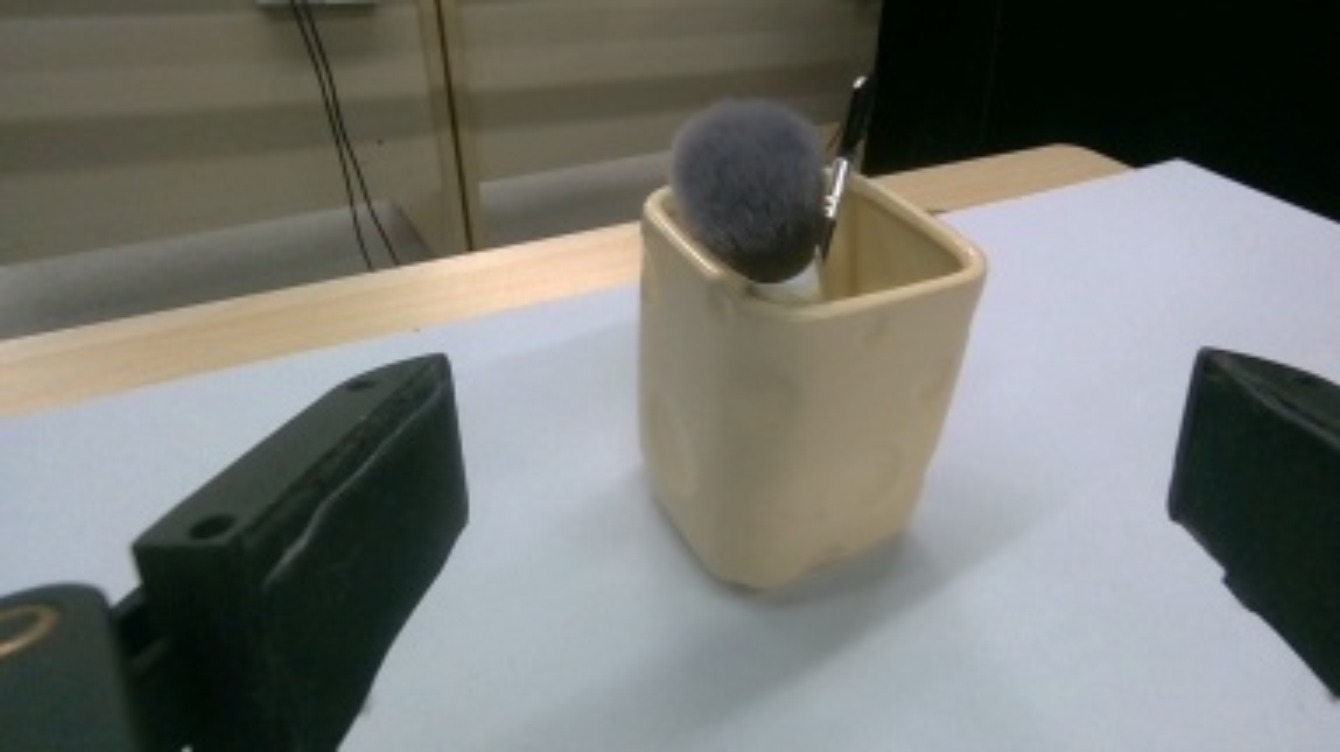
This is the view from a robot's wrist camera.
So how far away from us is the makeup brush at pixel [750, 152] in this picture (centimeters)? 14.9 cm
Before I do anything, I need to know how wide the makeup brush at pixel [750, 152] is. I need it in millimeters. 30 mm
